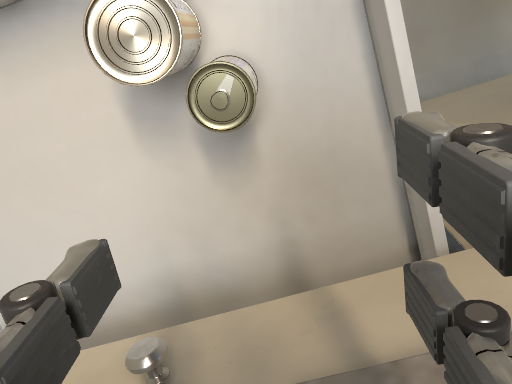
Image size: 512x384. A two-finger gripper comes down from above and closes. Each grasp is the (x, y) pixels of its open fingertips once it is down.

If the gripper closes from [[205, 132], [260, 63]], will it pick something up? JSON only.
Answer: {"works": true}

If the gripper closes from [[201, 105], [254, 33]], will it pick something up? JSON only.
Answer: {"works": false, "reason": "finger_hits_object"}

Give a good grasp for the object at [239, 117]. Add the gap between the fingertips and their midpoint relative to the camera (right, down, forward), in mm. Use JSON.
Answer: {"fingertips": [[186, 65], [261, 119]], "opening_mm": 79, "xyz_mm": [-27, -86, 378]}

